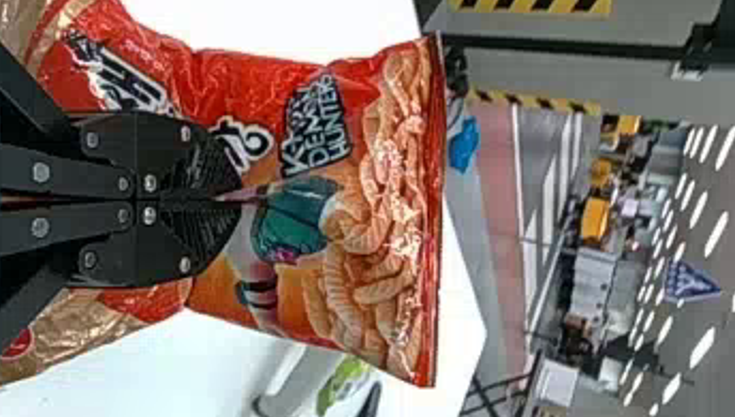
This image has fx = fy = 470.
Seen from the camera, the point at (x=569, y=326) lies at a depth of 24.3 feet.
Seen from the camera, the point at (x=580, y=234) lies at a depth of 23.8 feet.
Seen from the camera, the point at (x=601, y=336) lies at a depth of 23.7 feet.
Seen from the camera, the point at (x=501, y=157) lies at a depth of 12.6 feet.
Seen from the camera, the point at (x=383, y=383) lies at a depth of 3.1 feet.
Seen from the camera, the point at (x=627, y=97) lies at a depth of 7.6 feet.
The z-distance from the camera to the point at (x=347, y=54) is 1.7 feet.
